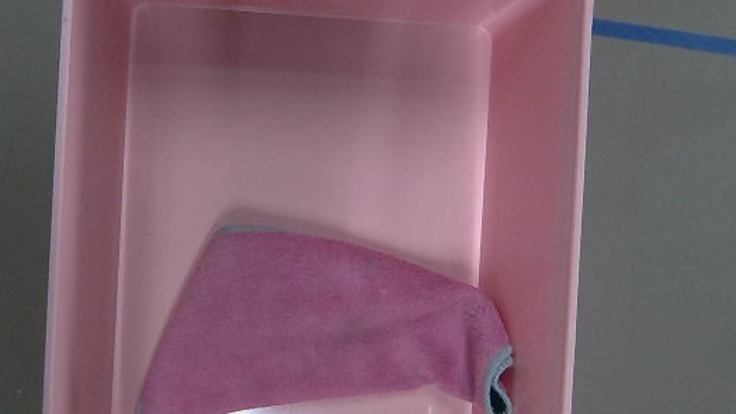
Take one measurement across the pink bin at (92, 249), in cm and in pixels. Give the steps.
Physical size ≈ 24.4 cm
Opposite edges: (52, 236), (578, 264)
Apparent size = √((578 - 52)² + (264 - 236)²) = 527 px
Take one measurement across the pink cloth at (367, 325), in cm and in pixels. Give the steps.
Physical size ≈ 19.5 cm
Opposite edges: (163, 332), (501, 321)
Apparent size = √((501 - 163)² + (332 - 321)²) = 338 px
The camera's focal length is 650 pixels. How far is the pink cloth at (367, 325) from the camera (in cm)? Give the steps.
Depth = focal length · physical size / apparent size = 650 · 19.5 / 338 = 37.5 cm
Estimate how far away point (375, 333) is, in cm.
38.4
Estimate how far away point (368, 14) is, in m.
0.395
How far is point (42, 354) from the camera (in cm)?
39.4
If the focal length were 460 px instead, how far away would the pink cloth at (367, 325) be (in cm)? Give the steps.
Depth = focal length · physical size / apparent size = 460 · 19.5 / 338 = 26.5 cm
